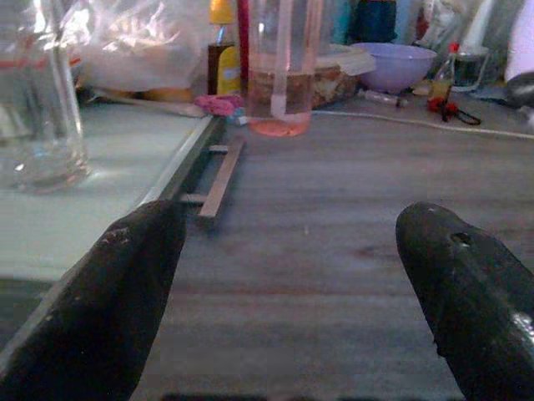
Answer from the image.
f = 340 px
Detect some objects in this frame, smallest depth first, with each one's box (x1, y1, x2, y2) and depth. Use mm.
1. clear glass jar: [0, 0, 88, 192], 215 mm
2. clear plastic bottle: [247, 0, 323, 136], 324 mm
3. pink cloth: [194, 95, 244, 116], 362 mm
4. clear plastic bag: [63, 0, 207, 92], 365 mm
5. clear plastic bottle: [428, 43, 459, 102], 476 mm

